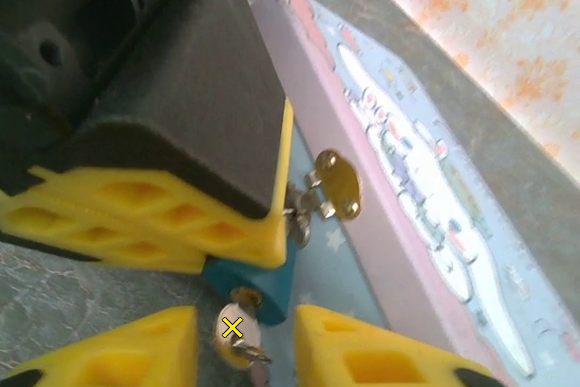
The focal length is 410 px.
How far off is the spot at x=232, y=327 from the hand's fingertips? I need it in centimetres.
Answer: 0.3
